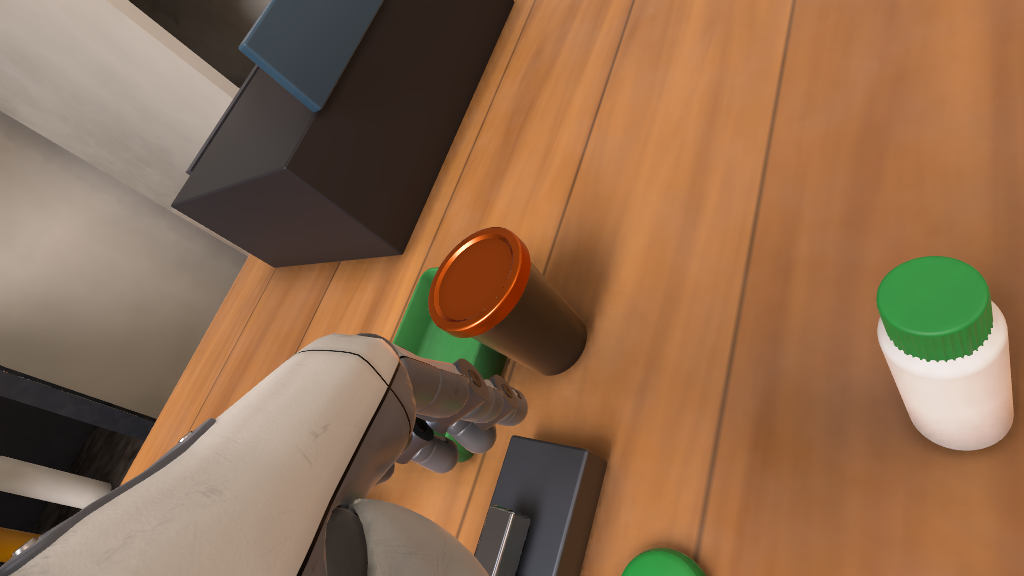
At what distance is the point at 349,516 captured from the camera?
0.095 meters

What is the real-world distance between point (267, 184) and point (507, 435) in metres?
0.299

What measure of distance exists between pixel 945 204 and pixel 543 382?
223 millimetres

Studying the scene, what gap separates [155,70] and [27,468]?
854 mm

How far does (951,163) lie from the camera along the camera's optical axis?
0.888 feet

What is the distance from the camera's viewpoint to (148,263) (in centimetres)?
176.2

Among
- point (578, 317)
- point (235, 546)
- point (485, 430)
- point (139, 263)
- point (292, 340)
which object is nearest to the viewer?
point (235, 546)

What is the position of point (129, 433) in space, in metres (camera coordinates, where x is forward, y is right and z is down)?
(1.030, -0.685, 0.261)

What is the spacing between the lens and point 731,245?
12.65 inches

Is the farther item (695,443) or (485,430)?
(695,443)

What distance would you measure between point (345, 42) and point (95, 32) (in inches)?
31.35

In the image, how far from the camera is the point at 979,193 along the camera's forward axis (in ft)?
0.842

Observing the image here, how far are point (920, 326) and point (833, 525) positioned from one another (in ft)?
0.362

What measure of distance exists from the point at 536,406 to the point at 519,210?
0.172m

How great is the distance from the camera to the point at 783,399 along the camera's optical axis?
26.3 cm

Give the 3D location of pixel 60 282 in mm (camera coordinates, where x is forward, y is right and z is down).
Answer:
(1599, -1256, -15)

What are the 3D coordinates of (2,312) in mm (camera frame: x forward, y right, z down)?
(1507, -1335, 64)

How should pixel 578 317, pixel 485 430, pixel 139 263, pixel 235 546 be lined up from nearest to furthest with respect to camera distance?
1. pixel 235 546
2. pixel 485 430
3. pixel 578 317
4. pixel 139 263

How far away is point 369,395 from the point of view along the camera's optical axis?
117 mm

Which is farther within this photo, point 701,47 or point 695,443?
point 701,47

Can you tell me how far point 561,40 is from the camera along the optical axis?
21.65 inches

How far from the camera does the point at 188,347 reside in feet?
6.037

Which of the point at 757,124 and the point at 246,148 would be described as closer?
the point at 757,124
